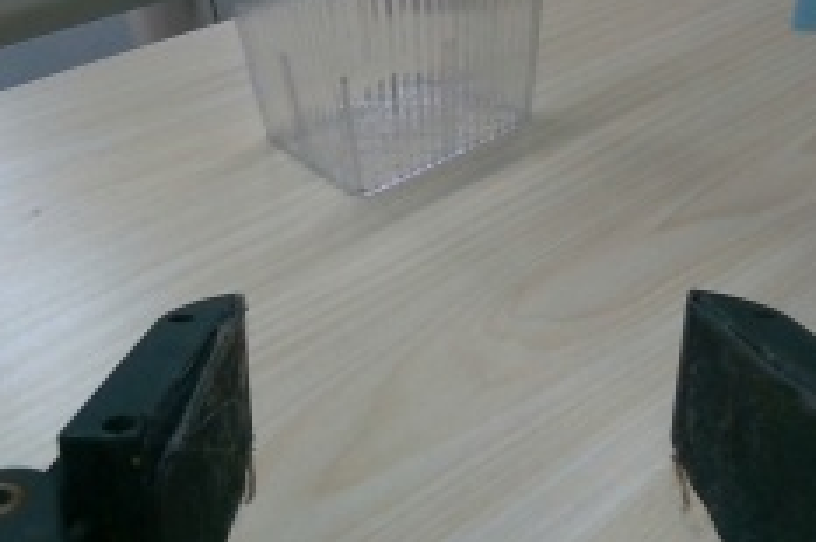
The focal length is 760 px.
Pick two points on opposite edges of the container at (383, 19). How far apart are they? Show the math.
Real size ≈ 12.1 cm
Edges: (239, 33), (537, 33)
Apparent size = 537 - 239 = 298 px
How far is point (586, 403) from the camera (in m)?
0.211
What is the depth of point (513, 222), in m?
0.283
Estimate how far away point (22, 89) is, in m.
0.422
